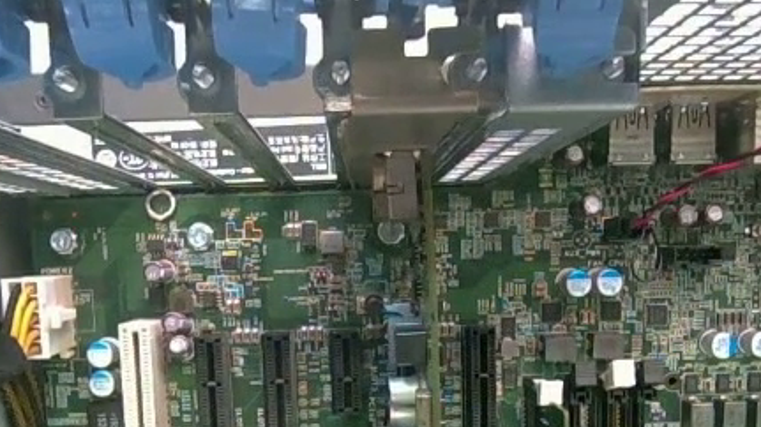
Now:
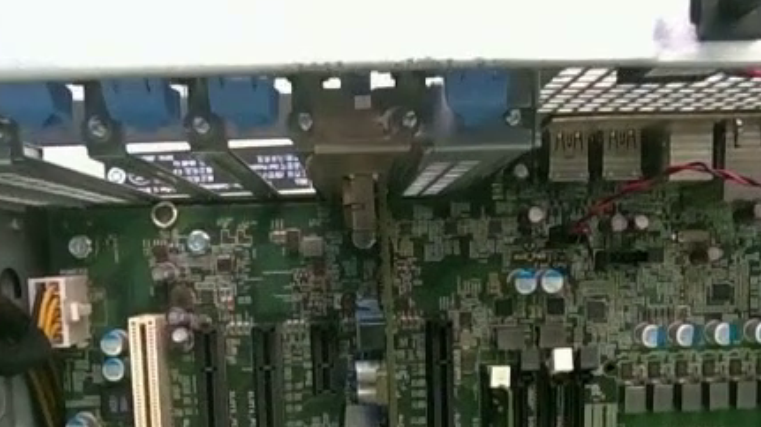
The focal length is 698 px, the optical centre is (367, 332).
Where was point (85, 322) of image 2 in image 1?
[69, 328]
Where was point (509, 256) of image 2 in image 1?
[558, 253]
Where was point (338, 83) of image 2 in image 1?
[383, 22]
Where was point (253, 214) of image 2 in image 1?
[263, 204]
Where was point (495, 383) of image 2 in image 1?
[545, 400]
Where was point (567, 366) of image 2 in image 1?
[629, 380]
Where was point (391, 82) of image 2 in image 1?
[452, 20]
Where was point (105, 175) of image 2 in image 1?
[91, 157]
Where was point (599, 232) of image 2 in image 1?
[661, 225]
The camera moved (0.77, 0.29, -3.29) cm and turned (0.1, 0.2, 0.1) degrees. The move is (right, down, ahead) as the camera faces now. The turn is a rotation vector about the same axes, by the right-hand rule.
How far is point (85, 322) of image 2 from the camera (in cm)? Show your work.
Match in image 1: (69, 328)
Lens distortion: small
Corrected for the turn = (69, 328) rotated by (-0.1, -0.2, -0.1) degrees = (66, 330)
Shift in x = 66 - 85 = -19 px
Pixels from centre = 66 - 367 = -301 px
Depth = (focal length * move right - pixels from centre * move ahead) / shift = (698 * 0.77 - (-301) * (-3.29)) / (-19) = (537.46 - 990.29) / (-19) = -452.83 / (-19) = 23.8 cm
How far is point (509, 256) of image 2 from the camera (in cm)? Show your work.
Match in image 1: (558, 253)
Lens distortion: small
Corrected for the turn = (558, 253) rotated by (-0.1, -0.2, -0.1) degrees = (555, 254)
Shift in x = 555 - 509 = 46 px
Pixels from centre = 555 - 367 = 188 px
Depth = (focal length * move right - pixels from centre * move ahead) / shift = (698 * 0.77 - 188 * (-3.29)) / 46 = (537.46 - (-618.52)) / 46 = 1155.98 / 46 = 25.1 cm
